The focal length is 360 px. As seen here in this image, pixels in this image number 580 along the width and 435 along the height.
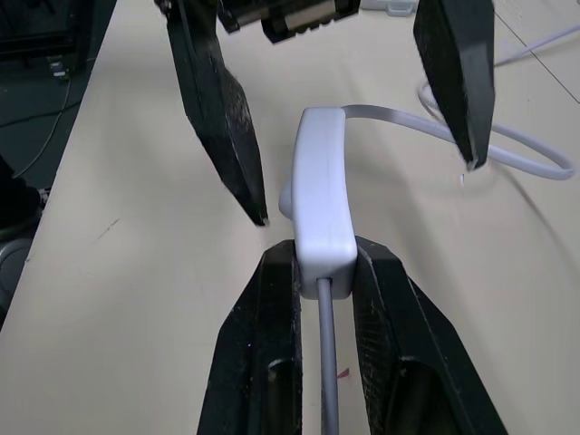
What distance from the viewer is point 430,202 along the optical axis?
21.8cm

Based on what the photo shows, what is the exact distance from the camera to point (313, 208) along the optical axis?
0.09m

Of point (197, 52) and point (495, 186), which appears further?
point (495, 186)

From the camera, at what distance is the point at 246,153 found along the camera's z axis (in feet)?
0.34

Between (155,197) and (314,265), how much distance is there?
0.16 m

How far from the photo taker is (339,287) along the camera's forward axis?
8.7 cm

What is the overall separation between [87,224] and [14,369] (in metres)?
0.08

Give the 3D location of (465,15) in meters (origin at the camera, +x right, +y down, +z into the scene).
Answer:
(0.045, -0.051, 0.089)

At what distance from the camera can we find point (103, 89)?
0.897 feet

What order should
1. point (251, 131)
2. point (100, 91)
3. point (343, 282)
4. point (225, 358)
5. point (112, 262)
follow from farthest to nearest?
point (100, 91)
point (112, 262)
point (251, 131)
point (343, 282)
point (225, 358)

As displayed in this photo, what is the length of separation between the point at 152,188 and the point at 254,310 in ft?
0.57

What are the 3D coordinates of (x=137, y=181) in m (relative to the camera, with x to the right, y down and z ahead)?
(-0.092, -0.022, 0.223)

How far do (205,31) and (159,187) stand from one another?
0.428 ft

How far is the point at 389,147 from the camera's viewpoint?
0.24 metres

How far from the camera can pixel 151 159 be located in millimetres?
233

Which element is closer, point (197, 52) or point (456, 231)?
point (197, 52)

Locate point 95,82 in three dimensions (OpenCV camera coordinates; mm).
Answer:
(-149, -106, 278)

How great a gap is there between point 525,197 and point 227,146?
0.679ft

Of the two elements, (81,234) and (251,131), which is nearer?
(251,131)

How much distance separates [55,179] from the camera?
0.22 m

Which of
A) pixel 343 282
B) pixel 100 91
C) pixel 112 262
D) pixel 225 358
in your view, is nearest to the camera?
pixel 225 358

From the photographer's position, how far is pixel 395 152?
0.24 m

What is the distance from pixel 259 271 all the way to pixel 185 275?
121 mm
